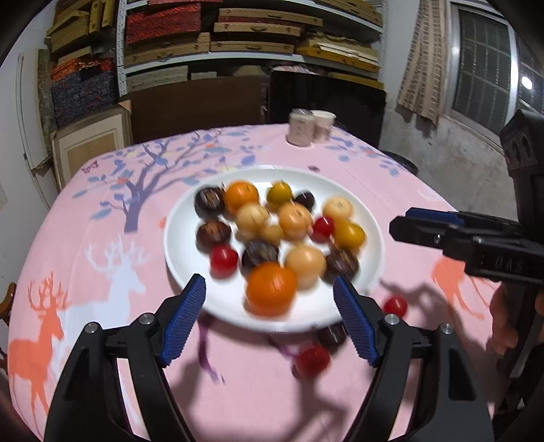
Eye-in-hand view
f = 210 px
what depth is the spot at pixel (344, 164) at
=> 453 mm.
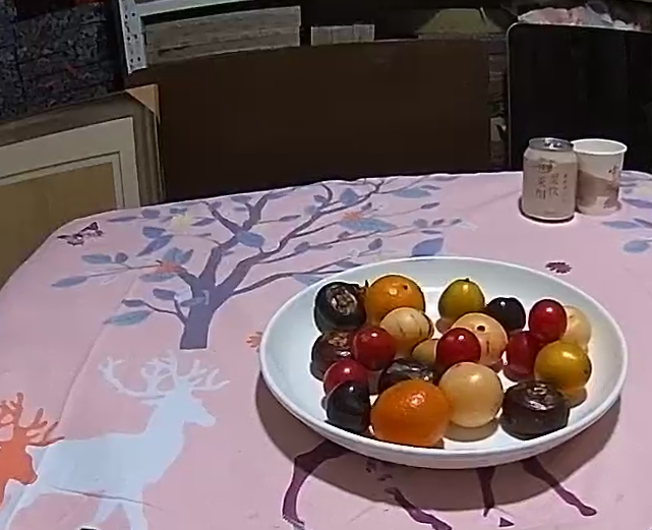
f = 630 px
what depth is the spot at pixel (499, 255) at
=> 632 mm.
